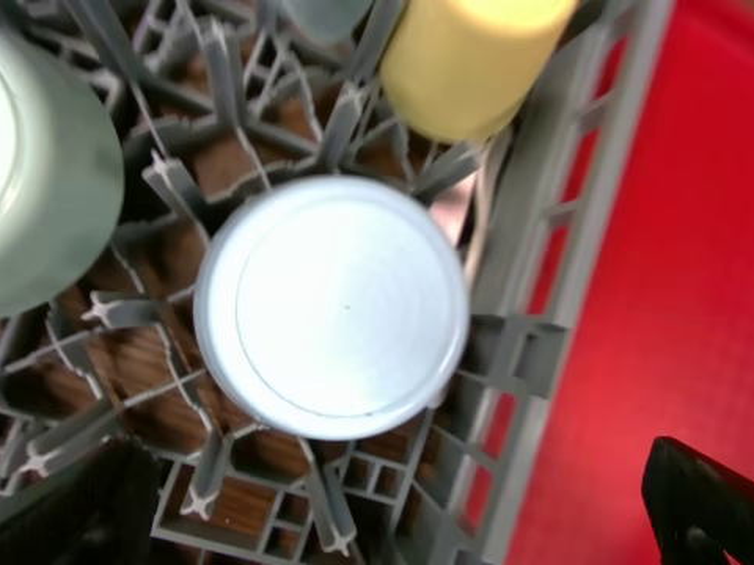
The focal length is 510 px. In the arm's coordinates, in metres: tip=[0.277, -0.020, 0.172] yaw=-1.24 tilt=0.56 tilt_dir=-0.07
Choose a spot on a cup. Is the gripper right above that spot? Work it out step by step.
Cup: at (472, 57)
Going straight down, the gripper lands at: (336, 389)
Error right in the picture ~ 0.049 m
Error up in the picture ~ 0.128 m
Picture right, in the arm's axes = (cos(yaw), sin(yaw)) = (cos(-1.24), sin(-1.24)) = (0.325, -0.946)
Picture up, in the arm's axes = (-sin(yaw), cos(yaw)) = (0.946, 0.325)
Move = error right * picture right + error up * picture up = 0.049 * (0.325, -0.946) + 0.128 * (0.946, 0.325) = (0.137, -0.005) m
Target = tip + move = (0.277, -0.020) + (0.137, -0.005) = (0.414, -0.025) m
Length of the move = sqrt(0.137**2 + (-0.005)**2) = 0.137 m
Lined up (within 0.02 m)? 0.137 >= 0.02, so no
